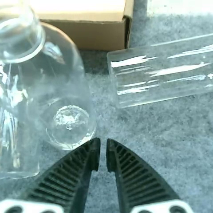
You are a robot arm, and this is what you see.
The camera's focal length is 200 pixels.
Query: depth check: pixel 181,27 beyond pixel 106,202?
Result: Yes.
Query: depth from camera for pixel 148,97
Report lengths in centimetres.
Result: 16.3 centimetres.
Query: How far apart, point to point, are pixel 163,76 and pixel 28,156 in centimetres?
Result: 12.7 centimetres.
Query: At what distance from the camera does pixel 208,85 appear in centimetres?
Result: 16.2 centimetres.
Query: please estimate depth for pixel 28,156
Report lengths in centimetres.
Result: 15.7 centimetres.
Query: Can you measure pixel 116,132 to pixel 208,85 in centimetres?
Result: 8.5 centimetres.
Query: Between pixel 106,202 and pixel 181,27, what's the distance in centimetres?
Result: 16.1 centimetres.
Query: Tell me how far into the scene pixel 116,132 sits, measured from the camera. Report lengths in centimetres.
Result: 15.7 centimetres.
